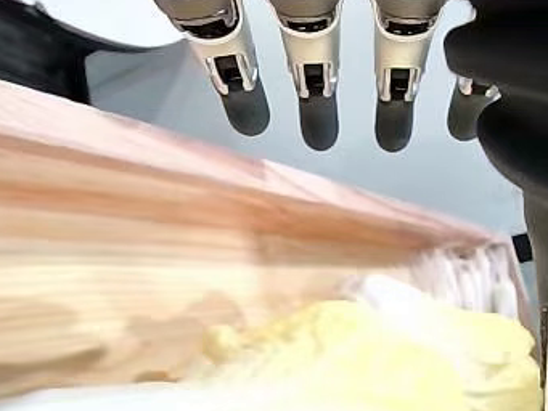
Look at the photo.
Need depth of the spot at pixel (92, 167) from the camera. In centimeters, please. 19.0
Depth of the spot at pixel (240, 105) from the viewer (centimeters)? 17.6
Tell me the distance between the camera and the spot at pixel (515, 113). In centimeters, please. 6.6
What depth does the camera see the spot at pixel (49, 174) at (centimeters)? 18.8
